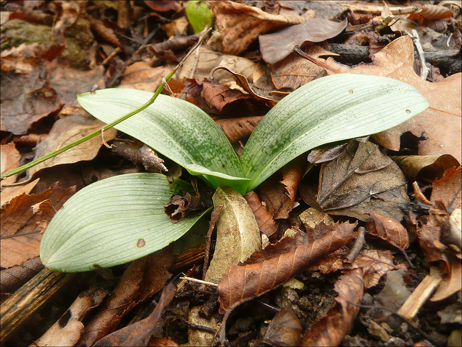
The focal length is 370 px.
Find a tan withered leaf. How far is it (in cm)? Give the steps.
Position in the image: (276, 269)
Endpoints: (220, 297), (355, 225)
Apparent size = √((355 - 220)² + (297 - 225)²) = 153 px
Actual size ≈ 5.2 cm
Distance from the camera = focal length · actual size / apparent size = 370 · 5.2 / 153 = 12.6 cm
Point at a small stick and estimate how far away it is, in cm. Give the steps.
Position in the image: (198, 281)
Endpoints: (180, 277), (217, 285)
Apparent size = √((217 - 180)² + (285 - 277)²) = 38 px
Actual size ≈ 1.4 cm
Distance from the camera = focal length · actual size / apparent size = 370 · 1.4 / 38 = 13.6 cm
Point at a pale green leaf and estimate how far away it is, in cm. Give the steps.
Position in the image: (326, 118)
Endpoints: (242, 153), (411, 86)
Apparent size = √((411 - 242)² + (153 - 86)²) = 182 px
Actual size ≈ 7.4 cm
Distance from the camera = focal length · actual size / apparent size = 370 · 7.4 / 182 = 15.0 cm
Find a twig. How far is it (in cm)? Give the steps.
Position in the image: (420, 54)
Endpoints: (412, 29), (426, 79)
Apparent size = √((426 - 412)² + (79 - 29)²) = 52 px
Actual size ≈ 2.6 cm
Distance from the camera = focal length · actual size / apparent size = 370 · 2.6 / 52 = 18.5 cm
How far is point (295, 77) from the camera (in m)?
0.19
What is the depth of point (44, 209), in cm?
16.3
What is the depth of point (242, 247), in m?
0.14
